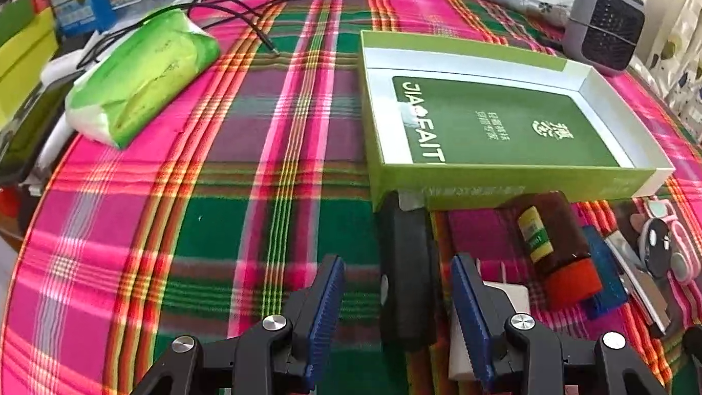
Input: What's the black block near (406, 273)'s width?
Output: 2.3 centimetres
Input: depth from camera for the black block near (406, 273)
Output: 11.5 centimetres
